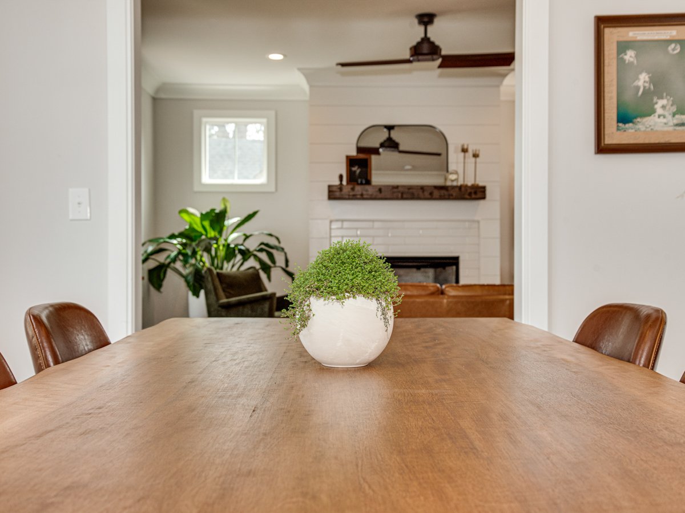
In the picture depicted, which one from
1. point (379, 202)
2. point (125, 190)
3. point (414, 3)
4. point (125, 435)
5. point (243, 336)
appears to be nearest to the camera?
point (125, 435)

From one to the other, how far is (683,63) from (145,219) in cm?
561

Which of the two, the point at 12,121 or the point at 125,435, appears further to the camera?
the point at 12,121

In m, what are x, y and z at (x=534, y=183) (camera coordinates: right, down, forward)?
(0.71, -0.27, 2.27)

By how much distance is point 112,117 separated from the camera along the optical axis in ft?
7.40

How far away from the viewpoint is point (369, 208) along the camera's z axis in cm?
636

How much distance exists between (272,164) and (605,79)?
5105mm

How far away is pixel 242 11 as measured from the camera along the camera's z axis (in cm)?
459

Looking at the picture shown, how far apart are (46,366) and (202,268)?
450 cm

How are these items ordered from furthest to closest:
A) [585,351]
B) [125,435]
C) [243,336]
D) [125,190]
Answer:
[125,190] → [243,336] → [585,351] → [125,435]

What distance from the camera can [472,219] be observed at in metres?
6.39

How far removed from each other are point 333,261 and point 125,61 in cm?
154

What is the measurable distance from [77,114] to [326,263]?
5.13 feet

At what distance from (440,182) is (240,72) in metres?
2.40

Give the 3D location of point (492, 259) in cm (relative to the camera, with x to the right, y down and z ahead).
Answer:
(157, 3, 639)

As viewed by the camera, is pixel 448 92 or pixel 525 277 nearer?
pixel 525 277

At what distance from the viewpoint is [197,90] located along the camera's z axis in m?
6.96

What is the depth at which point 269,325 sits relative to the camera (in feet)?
5.72

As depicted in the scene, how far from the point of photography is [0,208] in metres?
2.26

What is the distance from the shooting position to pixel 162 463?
0.62 m

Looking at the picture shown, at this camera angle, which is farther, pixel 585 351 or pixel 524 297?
pixel 524 297

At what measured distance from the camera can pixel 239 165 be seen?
7.08 meters

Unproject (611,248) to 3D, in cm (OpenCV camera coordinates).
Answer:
(101, -3, 230)
